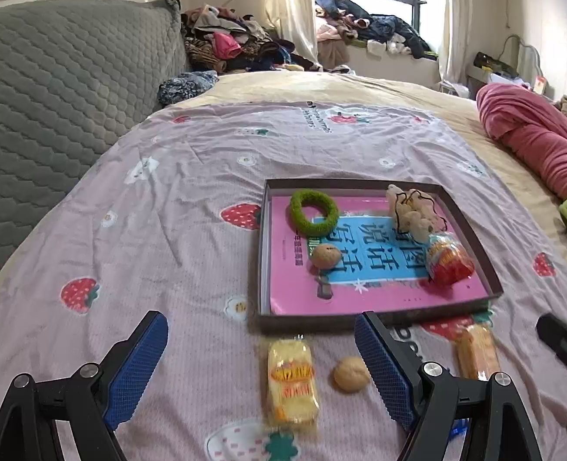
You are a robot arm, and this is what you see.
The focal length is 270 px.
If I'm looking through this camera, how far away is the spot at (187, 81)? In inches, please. 39.0 in
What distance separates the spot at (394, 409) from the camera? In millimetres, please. 70 mm
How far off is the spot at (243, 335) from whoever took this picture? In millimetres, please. 256 mm
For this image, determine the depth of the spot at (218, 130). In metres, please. 0.616 m
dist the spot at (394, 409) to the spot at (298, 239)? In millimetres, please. 290 mm
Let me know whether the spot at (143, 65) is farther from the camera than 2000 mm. No
